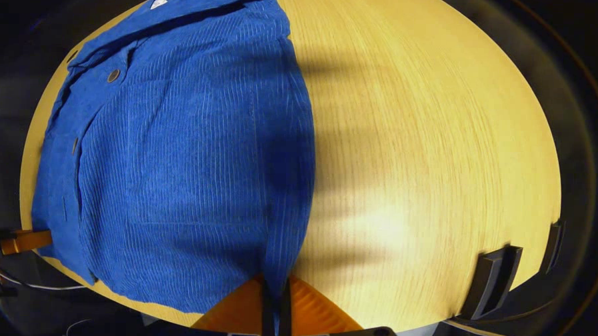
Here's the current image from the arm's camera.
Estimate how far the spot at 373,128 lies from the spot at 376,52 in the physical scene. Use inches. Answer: 3.6 inches
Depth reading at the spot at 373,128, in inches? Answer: 5.7 inches
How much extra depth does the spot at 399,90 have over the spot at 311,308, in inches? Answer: 2.5 inches
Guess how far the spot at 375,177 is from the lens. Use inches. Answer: 5.5 inches
